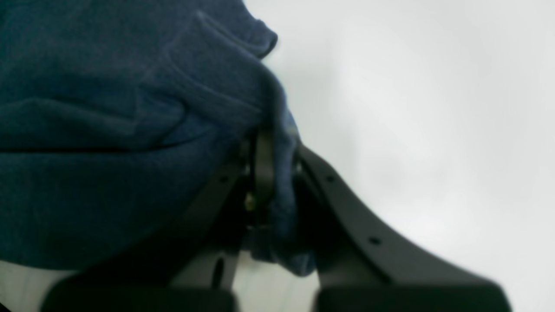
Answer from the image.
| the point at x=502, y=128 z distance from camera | 0.16 meters |
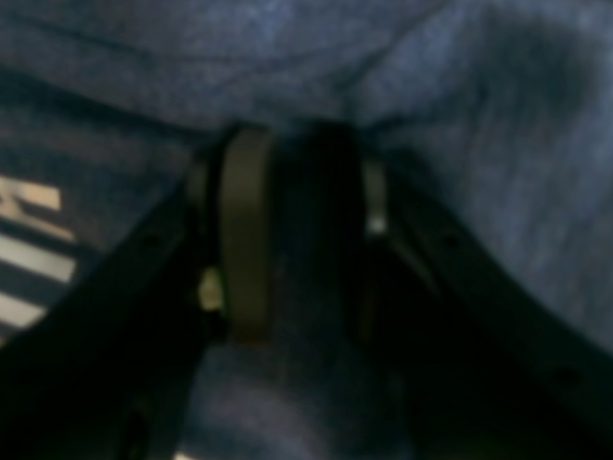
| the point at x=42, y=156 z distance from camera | 0.11 meters |
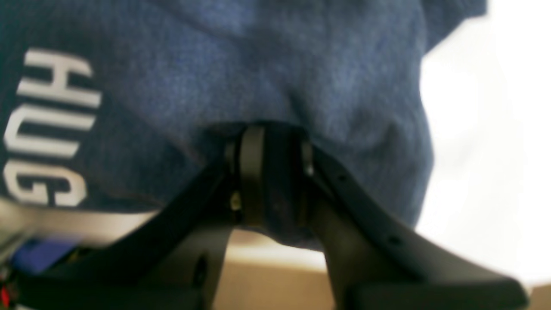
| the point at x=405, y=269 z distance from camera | 0.05 meters |
